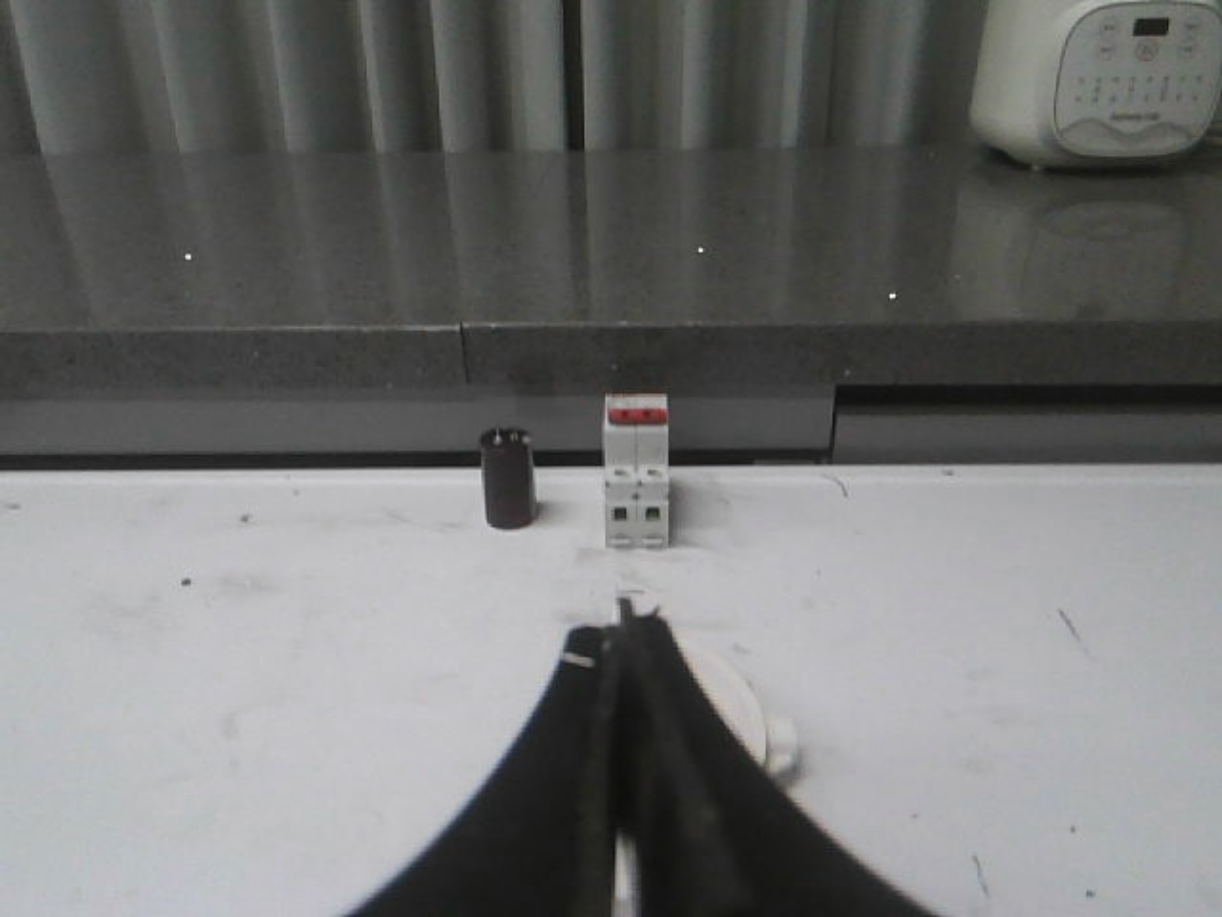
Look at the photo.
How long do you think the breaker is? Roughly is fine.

Approximately 8 cm

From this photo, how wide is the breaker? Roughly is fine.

Approximately 3 cm

